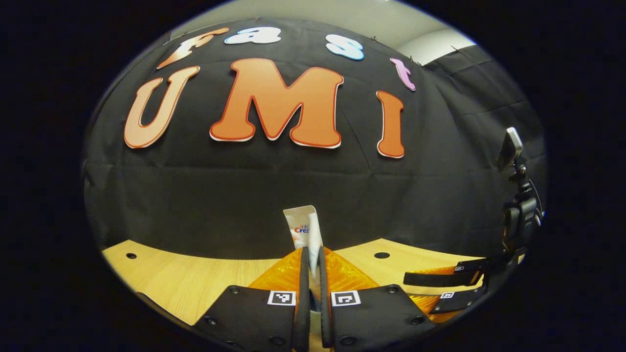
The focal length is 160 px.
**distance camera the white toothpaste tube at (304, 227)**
Approx. 5.6 inches

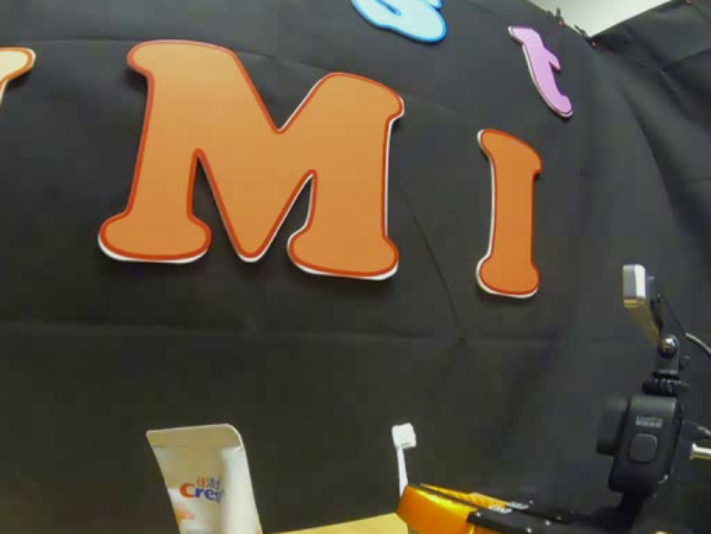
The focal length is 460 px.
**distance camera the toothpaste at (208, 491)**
Approx. 4.8 inches

